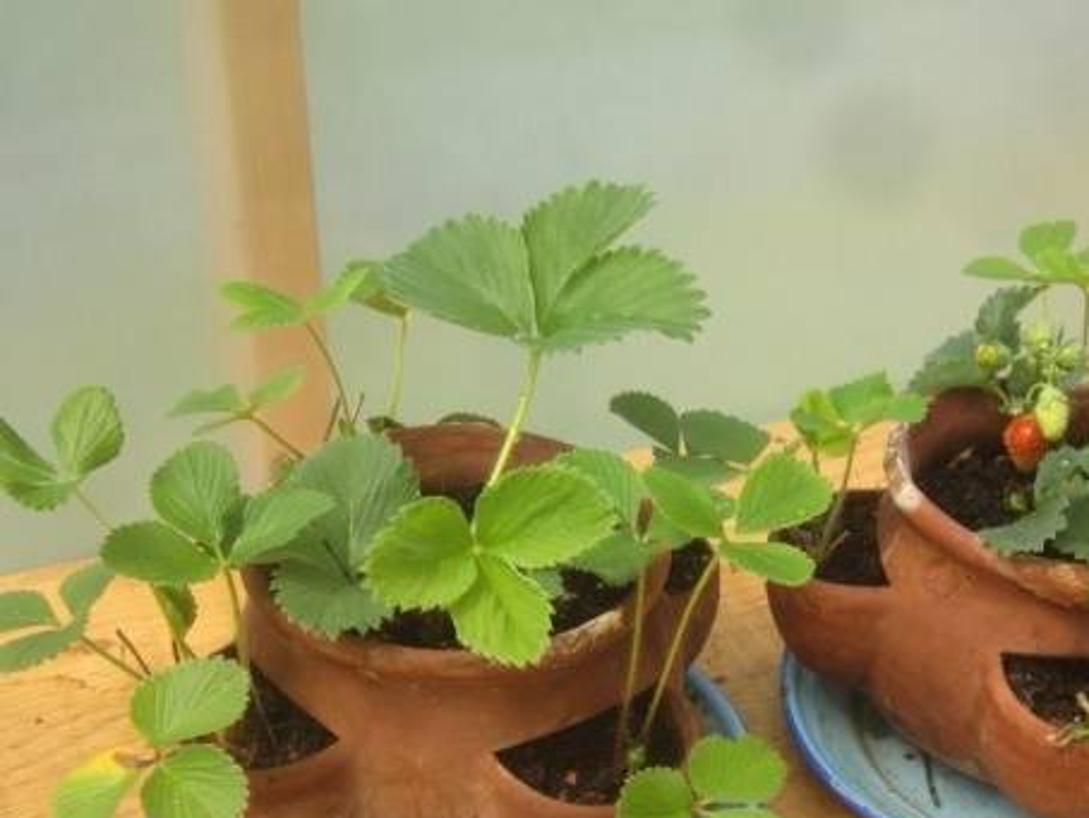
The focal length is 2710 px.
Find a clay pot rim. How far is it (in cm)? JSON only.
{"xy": [456, 658], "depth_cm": 93.5}
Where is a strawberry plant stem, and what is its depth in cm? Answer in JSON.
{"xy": [632, 665], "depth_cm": 96.6}
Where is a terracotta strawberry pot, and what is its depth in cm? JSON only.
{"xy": [1008, 615], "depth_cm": 102.9}
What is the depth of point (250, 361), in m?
1.402
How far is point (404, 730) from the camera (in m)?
0.957
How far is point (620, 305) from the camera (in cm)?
95.1
